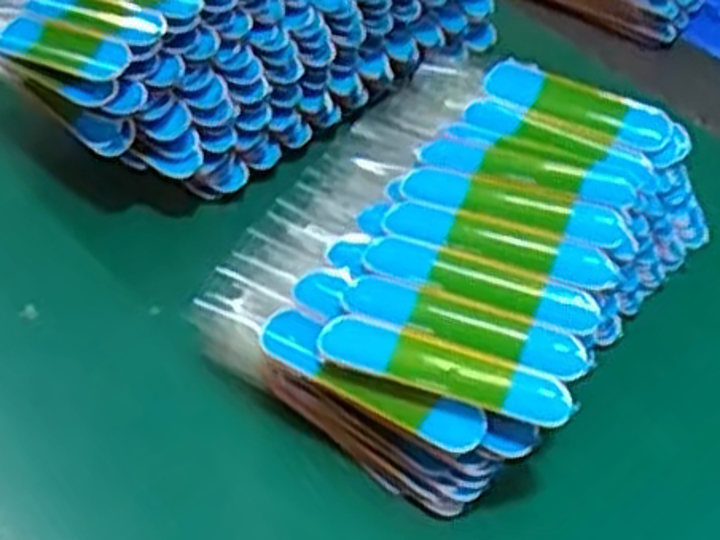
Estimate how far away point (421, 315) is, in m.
0.316
